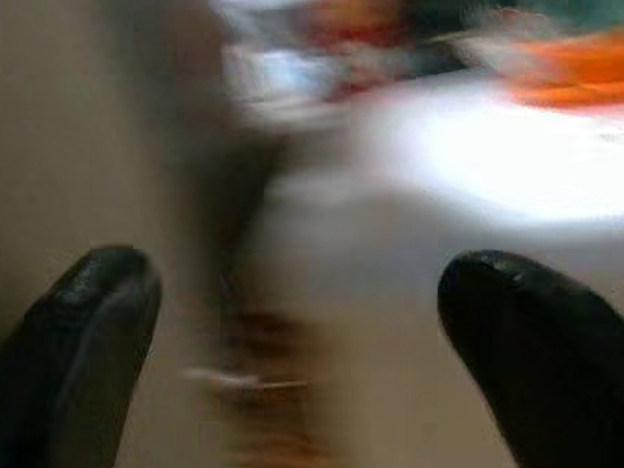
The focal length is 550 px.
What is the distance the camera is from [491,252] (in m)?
0.095

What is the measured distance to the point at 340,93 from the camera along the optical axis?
85.8 centimetres

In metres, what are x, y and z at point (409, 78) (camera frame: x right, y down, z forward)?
(0.159, -0.256, 0.916)

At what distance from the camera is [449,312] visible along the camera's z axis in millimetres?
106

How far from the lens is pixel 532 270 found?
0.282ft

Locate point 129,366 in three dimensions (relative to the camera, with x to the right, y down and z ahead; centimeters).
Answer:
(-2.9, 2.1, 8.5)

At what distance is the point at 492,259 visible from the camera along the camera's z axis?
0.093 m

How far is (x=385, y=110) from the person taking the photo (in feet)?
2.624

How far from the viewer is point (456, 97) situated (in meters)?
0.758

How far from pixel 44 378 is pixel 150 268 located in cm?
3.6

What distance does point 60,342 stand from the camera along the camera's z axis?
0.065 metres

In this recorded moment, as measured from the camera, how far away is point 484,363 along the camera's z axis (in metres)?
0.094

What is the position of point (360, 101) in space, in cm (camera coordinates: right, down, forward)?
(7.3, -20.1, 84.0)
